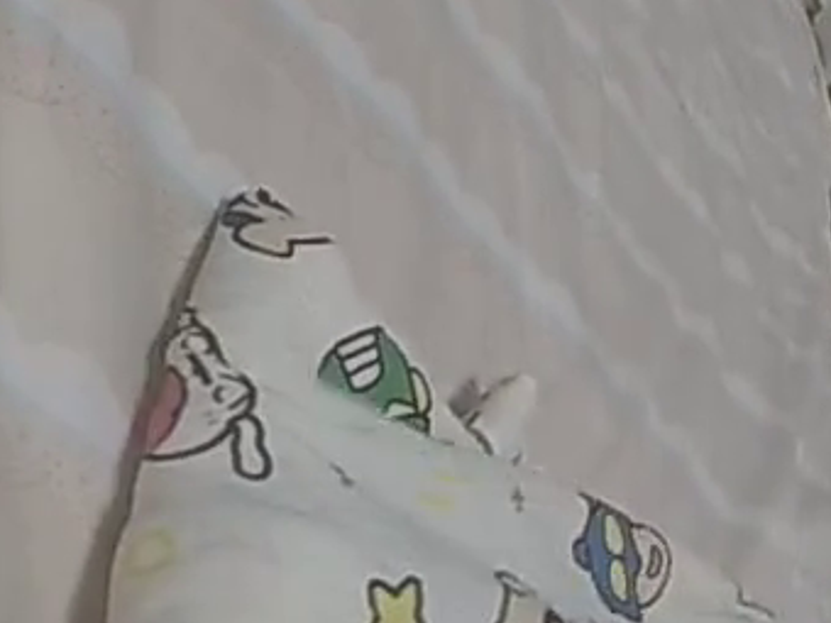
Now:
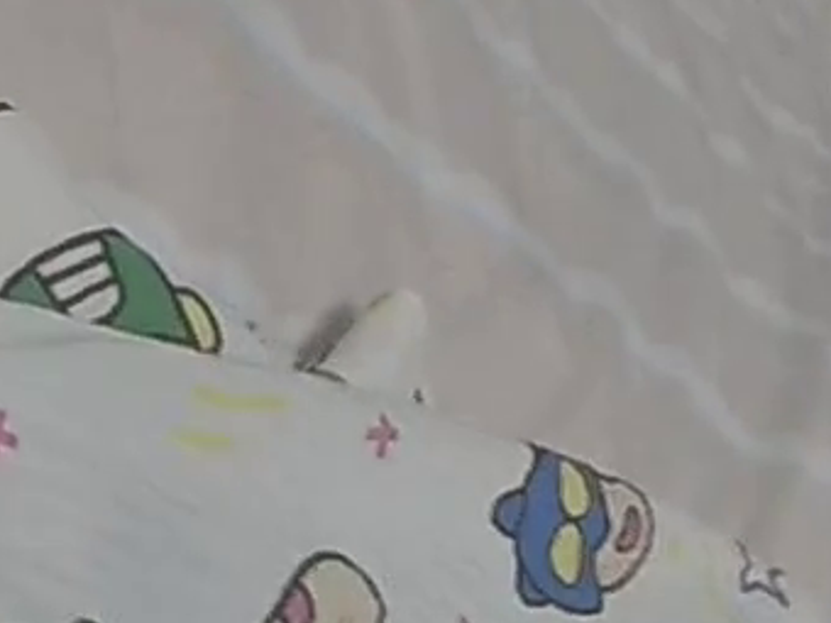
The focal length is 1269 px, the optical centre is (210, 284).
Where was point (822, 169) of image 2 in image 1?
[806, 285]
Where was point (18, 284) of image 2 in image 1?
[327, 361]
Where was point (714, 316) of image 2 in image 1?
[711, 405]
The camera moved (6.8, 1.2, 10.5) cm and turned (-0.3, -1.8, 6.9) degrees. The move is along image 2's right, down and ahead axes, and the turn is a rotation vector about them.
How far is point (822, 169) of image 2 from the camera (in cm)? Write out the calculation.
Same point in image 1: (806, 285)
Lens distortion: too large to triangulate
Depth ≈ 65.0 cm
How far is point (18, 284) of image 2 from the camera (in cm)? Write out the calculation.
Same point in image 1: (327, 361)
Lens distortion: small
Corrected for the turn = (327, 361) rotated by (0.3, 1.8, -6.9) degrees = (375, 338)
Parallax in x = 375 - 18 = 357 px
Pixels from centre = 375 - 210 = 165 px
Depth = (focal length * move right - pixels from centre * move ahead) / parallax = (1269 * 6.8 - 165 * 10.5) / 357 = (8629.2 - 1732.5) / 357 = 6896.7 / 357 = 19.3 cm
